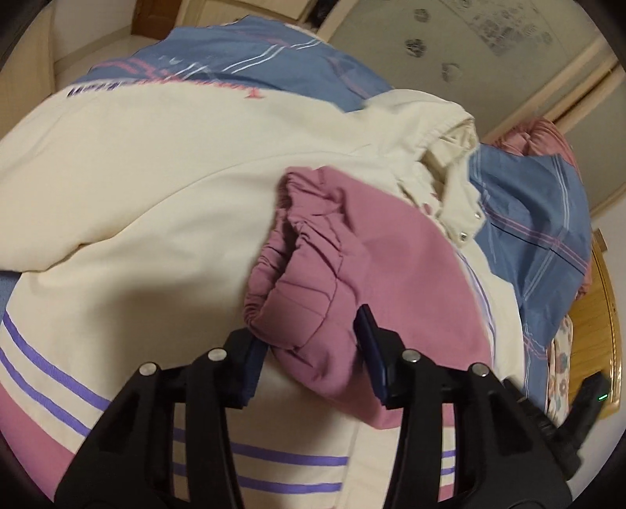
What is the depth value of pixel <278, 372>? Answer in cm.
Approximately 10.8 cm.
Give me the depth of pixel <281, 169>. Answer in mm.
Approximately 164 mm.
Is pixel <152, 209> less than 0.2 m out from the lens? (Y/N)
Y.
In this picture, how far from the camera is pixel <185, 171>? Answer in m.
Approximately 0.127 m.
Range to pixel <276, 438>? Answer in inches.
Approximately 4.0 in.
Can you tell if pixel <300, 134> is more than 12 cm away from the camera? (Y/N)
Y.
